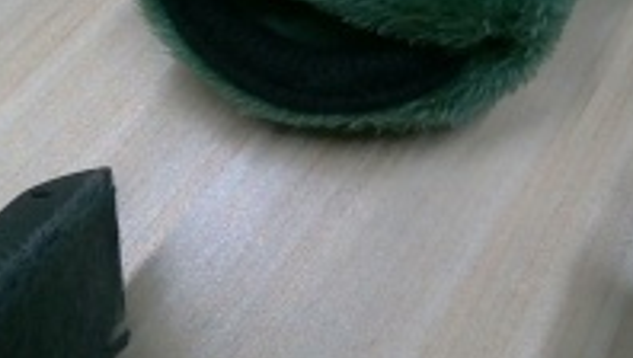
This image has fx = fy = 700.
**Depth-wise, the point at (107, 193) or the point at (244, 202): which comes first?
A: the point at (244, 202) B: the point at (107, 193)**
B: the point at (107, 193)

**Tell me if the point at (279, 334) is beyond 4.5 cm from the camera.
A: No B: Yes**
B: Yes

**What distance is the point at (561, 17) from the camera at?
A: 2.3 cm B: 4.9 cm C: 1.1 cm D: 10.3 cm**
D: 10.3 cm

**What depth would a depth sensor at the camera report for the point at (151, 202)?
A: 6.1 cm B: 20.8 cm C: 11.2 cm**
C: 11.2 cm

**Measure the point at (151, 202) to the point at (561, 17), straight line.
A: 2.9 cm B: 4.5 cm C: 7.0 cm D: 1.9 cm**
C: 7.0 cm

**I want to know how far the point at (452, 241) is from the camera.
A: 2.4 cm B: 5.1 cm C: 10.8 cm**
C: 10.8 cm

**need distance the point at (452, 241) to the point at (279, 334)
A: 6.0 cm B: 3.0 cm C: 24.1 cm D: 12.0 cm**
B: 3.0 cm

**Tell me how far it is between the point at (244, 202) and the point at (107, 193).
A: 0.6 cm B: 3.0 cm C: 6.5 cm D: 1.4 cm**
B: 3.0 cm

